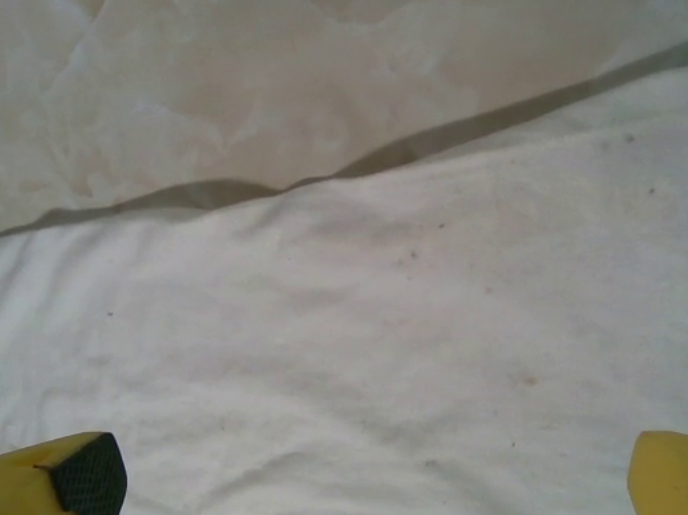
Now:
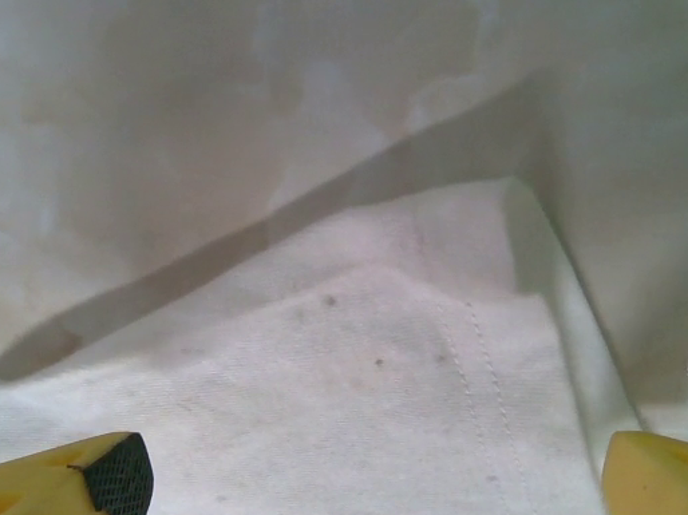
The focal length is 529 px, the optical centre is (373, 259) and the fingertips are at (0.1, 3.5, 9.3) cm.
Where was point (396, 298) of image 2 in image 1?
[680, 143]
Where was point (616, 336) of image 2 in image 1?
out of view
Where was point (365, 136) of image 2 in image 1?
[687, 27]
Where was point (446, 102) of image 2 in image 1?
out of view
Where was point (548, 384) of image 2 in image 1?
out of view
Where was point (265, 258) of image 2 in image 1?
[594, 100]
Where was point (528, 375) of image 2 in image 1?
out of view
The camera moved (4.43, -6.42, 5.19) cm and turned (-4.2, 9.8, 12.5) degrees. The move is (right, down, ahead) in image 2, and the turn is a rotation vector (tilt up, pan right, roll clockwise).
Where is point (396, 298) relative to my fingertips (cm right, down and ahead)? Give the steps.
Match in image 1: (680, 143)
Lens distortion: small
Without the rotation = (680, 143) rotated by (4.2, -9.8, -12.5) degrees = (541, 61)
Parallax in y = 61 - 298 = -237 px
Pixels from centre = 61 - 259 = -198 px
Depth = (focal length × move down - pixels from centre × move ahead) / parallax = (529 × (-6.42) - (-198) × 5.19) / (-237) = (-3396.18 - (-1027.62)) / (-237) = -2368.56 / (-237) = 10.0 cm
Right of the camera = (x - centre x) × depth / focal length = (396 - 373) × 10.0 / 529 = 0.4 cm
Down from the camera = (y - centre y) × depth / focal length = (298 - 259) × 10.0 / 529 = 0.7 cm
Offset = (right, down, depth) - fingertips = (0.4, 0.7, 10.0) - (0.1, 3.5, 9.3) = (0.3, -2.8, 0.7) cm
Between the fingers? no
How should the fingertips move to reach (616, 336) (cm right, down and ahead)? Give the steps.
Match in image 1: out of view, so can't triangulate
Depth ≈ 9.3 cm
Right of the camera = (x - centre x) × depth / focal length = (616 - 373) × 9.3 / 529 = 4.3 cm
Down from the camera = (y - centre y) × depth / focal length = (336 - 259) × 9.3 / 529 = 1.4 cm
Offset = (right, down, depth) - fingertips = (4.3, 1.4, 9.3) - (0.1, 3.5, 9.3) = (4.2, -2.1, 0.0) cm
Between the fingers? no
